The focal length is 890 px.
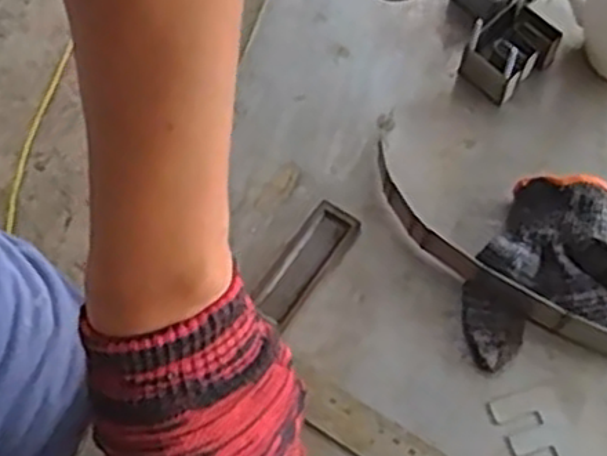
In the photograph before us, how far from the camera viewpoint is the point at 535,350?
1.646 ft

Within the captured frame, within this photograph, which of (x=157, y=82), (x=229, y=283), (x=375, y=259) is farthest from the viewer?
(x=375, y=259)

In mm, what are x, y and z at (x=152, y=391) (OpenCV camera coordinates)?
(-65, 71, 387)

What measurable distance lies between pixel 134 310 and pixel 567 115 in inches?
12.88

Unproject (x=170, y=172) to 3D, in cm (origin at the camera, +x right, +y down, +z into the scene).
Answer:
(-5.2, -2.2, 35.3)

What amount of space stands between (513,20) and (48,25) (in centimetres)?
114.6

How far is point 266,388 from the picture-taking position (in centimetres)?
40.7

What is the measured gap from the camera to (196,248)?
369mm

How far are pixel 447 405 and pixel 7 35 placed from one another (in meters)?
1.255

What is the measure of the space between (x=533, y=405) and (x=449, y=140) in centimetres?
17.3

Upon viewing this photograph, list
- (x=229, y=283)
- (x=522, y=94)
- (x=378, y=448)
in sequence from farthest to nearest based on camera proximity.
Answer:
(x=522, y=94) > (x=378, y=448) > (x=229, y=283)

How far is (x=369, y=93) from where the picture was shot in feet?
1.860

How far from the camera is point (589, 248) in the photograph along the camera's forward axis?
1.602ft

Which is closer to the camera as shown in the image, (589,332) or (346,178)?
(589,332)

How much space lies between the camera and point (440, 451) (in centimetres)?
46.8

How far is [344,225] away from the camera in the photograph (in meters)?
0.522

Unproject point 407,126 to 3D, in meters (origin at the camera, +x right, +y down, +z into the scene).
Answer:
(0.066, -0.064, 0.559)

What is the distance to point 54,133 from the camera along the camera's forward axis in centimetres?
141.7

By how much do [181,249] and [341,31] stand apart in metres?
0.275

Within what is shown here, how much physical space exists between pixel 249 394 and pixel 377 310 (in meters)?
0.128

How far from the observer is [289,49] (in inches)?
23.07

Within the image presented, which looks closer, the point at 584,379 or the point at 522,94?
the point at 584,379

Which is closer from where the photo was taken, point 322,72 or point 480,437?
point 480,437
